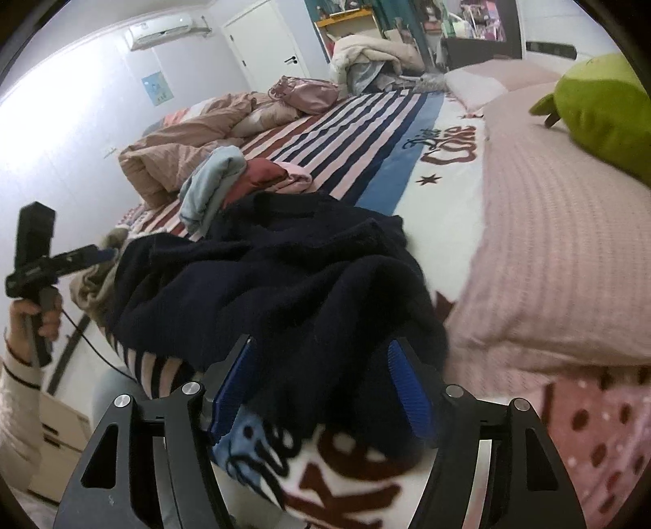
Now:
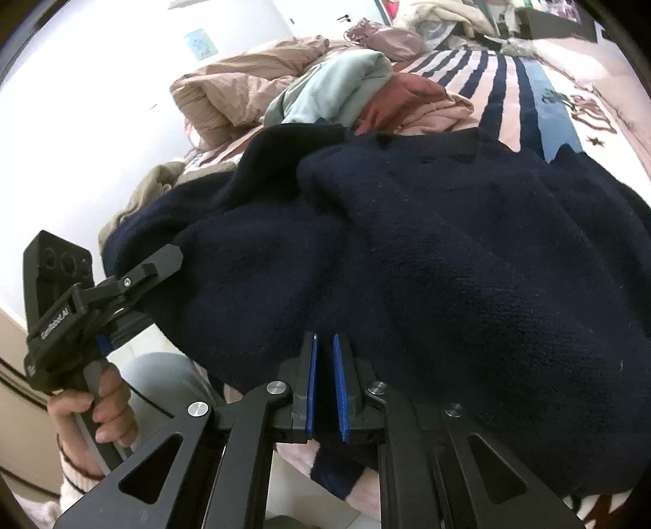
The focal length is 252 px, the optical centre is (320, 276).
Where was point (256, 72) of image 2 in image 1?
[187, 140]
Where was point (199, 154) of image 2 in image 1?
[144, 213]
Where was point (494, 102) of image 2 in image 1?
[350, 161]
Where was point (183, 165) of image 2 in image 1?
[127, 230]
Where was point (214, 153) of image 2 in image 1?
[153, 215]
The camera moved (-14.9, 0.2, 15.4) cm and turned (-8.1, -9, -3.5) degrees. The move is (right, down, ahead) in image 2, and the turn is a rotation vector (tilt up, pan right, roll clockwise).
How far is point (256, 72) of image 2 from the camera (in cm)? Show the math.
Match in image 1: (187, 140)
Lens distortion: too large to triangulate
Estimated depth ~ 57.9 cm
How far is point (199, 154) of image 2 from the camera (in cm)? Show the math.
Match in image 1: (144, 213)
Lens distortion: too large to triangulate
Estimated depth ~ 75.9 cm
